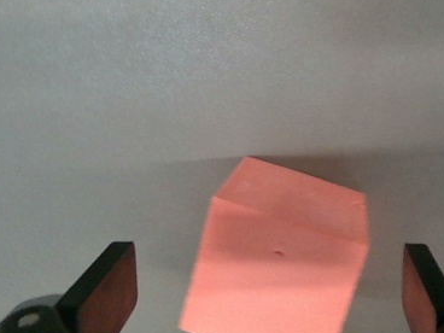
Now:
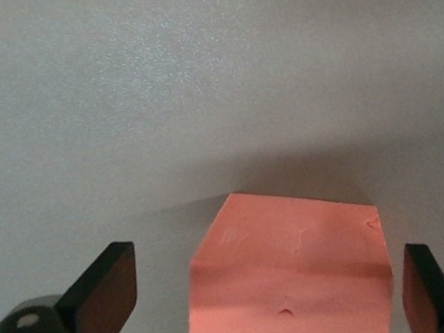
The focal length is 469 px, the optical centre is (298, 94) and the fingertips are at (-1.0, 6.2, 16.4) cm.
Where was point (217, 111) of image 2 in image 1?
[237, 87]
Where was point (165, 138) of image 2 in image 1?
[190, 101]
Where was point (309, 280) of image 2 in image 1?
[302, 233]
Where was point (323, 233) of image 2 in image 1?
[318, 203]
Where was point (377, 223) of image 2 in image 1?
[363, 205]
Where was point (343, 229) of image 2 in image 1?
[334, 204]
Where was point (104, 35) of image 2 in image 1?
[153, 8]
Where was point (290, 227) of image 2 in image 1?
[292, 192]
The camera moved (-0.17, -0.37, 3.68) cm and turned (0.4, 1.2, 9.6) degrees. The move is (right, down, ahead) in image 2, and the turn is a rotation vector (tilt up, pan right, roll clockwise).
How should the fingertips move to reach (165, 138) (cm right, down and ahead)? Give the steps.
In image 1: (190, 101)
Lens distortion: small
With the camera's turn undone = (190, 101) rotated by (-0.4, -1.2, -9.6) degrees = (183, 123)
Shift in x = 183 − 165 = 18 px
Pixels from centre = 183 − 298 = -115 px
Depth = (focal length × move right − pixels from centre × move ahead) / shift = (469 × (-0.17) − (-115) × 3.68) / 18 = (-79.73 − (-423.2)) / 18 = 343.47 / 18 = 19.1 cm
Right of the camera = (x − centre x) × depth / focal length = (165 − 298) × 19.1 / 469 = -5.4 cm
Down from the camera = (y − centre y) × depth / focal length = (138 − 94) × 19.1 / 469 = 1.8 cm
From the fingertips = (right, down, depth) − fingertips = (-5.4, 1.8, 19.1) − (-1.0, 6.2, 16.4) = (-4.4, -4.4, 2.7) cm
Between the fingers? no
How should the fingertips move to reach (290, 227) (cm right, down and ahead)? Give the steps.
In image 1: (292, 192)
Lens distortion: small
With the camera's turn undone = (292, 192) rotated by (-0.4, -1.2, -9.6) degrees = (299, 196)
Shift in y = 196 − 227 = -31 px
Pixels from centre = 196 − 94 = 102 px
Depth = (focal length × move down − pixels from centre × move ahead) / shift = (469 × (-0.37) − 102 × 3.68) / (-31) = (-173.53 − 375.36) / (-31) = -548.89 / (-31) = 17.7 cm
Right of the camera = (x − centre x) × depth / focal length = (290 − 298) × 17.7 / 469 = -0.3 cm
Down from the camera = (y − centre y) × depth / focal length = (227 − 94) × 17.7 / 469 = 5.0 cm
From the fingertips = (right, down, depth) − fingertips = (-0.3, 5.0, 17.7) − (-1.0, 6.2, 16.4) = (0.7, -1.2, 1.3) cm
Between the fingers? maybe
